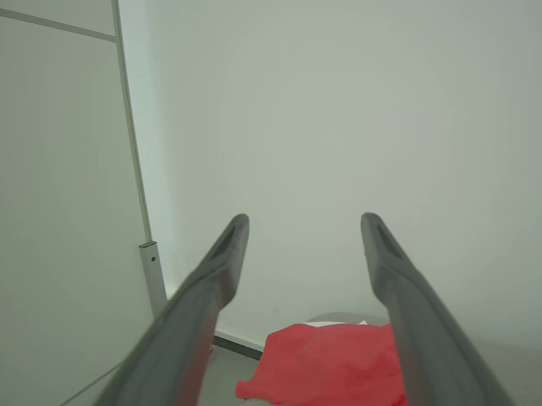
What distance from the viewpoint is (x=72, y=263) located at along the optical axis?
25.94 inches

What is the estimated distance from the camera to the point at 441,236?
50.3 centimetres

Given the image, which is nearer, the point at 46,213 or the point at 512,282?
the point at 512,282

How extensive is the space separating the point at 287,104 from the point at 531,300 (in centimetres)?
62.8

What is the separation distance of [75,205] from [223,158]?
353 millimetres

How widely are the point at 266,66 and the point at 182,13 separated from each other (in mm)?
284

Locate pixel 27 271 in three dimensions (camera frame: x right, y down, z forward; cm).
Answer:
(-50.0, 14.1, 58.5)

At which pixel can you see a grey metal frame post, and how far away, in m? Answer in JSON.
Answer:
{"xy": [151, 276], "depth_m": 0.824}

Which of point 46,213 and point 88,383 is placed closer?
point 46,213

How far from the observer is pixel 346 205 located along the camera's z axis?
589mm

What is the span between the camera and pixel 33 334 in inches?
23.42

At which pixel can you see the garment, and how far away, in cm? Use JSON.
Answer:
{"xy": [328, 364], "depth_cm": 29.6}

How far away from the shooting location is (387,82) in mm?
510

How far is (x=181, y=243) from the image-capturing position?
2.810 ft

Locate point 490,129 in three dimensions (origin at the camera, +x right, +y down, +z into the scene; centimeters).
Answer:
(38.4, -13.0, 43.8)

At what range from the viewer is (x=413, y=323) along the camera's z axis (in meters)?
0.064

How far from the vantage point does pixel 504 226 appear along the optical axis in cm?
44.7

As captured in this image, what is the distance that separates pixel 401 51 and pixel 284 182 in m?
0.355

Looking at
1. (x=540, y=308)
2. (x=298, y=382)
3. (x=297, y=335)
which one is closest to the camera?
(x=298, y=382)
